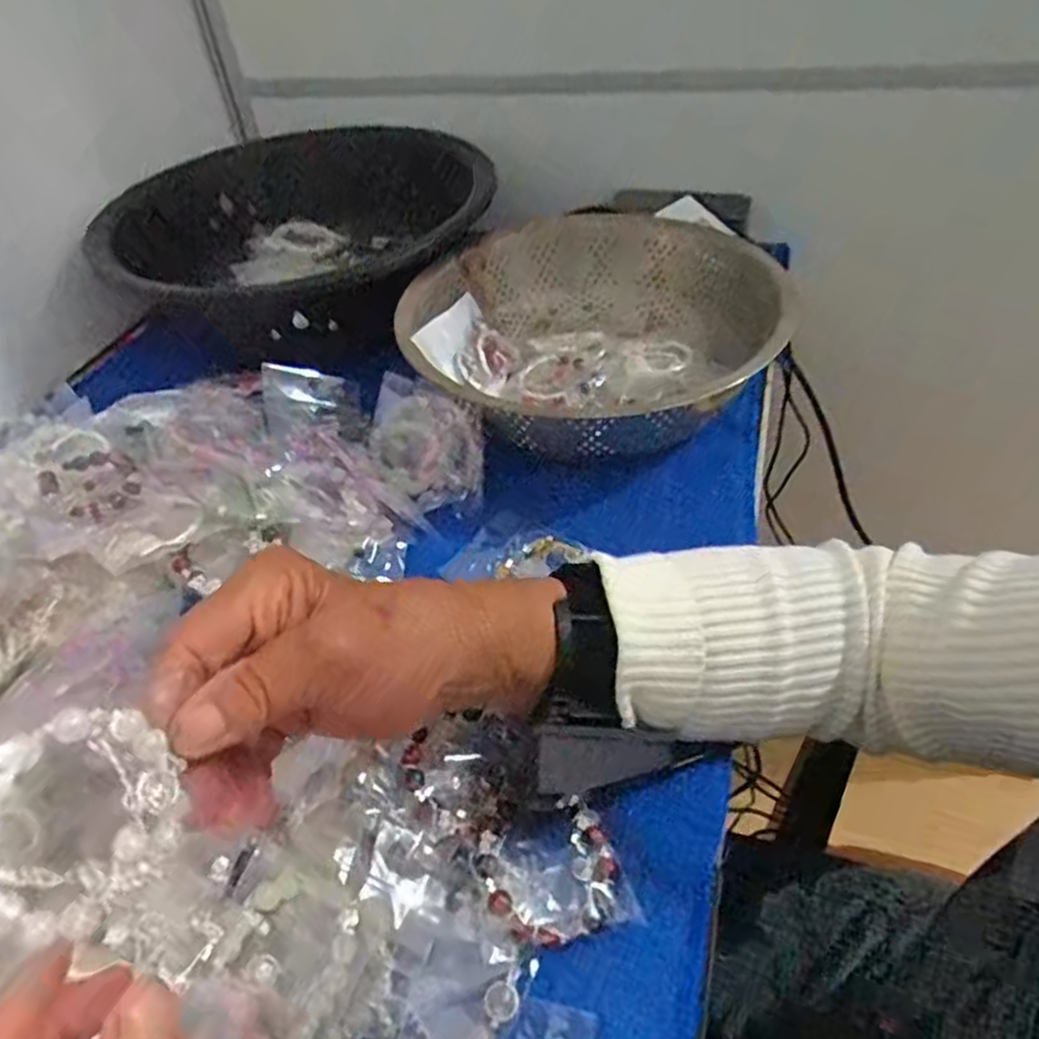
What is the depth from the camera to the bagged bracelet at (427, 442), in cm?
48.3
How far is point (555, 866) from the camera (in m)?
0.291
